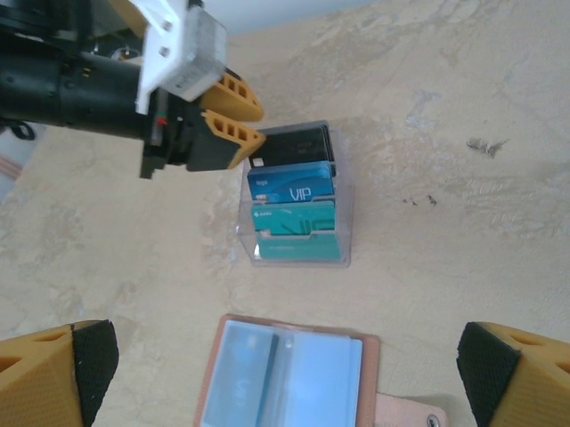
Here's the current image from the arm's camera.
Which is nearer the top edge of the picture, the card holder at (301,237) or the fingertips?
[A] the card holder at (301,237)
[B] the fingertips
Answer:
A
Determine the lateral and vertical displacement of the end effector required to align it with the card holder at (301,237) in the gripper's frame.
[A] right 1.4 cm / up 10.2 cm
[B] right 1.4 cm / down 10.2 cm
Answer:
B
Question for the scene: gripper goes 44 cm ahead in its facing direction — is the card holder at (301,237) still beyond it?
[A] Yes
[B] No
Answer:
B
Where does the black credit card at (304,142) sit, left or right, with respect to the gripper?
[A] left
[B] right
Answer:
B
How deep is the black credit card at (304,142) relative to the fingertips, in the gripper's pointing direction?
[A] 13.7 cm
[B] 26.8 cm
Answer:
B
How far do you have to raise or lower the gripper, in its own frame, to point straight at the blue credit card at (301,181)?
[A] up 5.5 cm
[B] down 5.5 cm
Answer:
B
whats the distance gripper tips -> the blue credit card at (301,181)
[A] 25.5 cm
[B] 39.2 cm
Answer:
A
